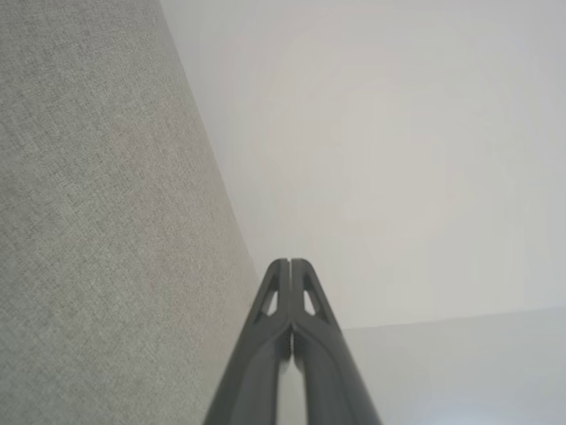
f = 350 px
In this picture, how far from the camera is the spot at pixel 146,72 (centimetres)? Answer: 29.1 cm
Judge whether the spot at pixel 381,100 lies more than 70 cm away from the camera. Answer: no
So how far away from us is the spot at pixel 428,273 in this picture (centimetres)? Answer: 67.3 cm
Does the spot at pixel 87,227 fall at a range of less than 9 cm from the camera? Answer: no
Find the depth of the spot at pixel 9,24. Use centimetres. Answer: 16.9 cm
